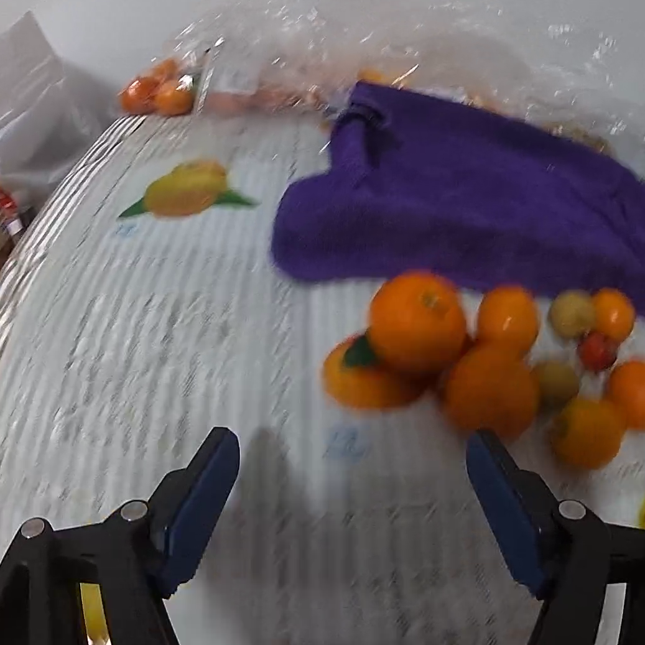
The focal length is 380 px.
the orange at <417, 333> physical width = 1.5 in
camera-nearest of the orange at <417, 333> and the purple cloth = the orange
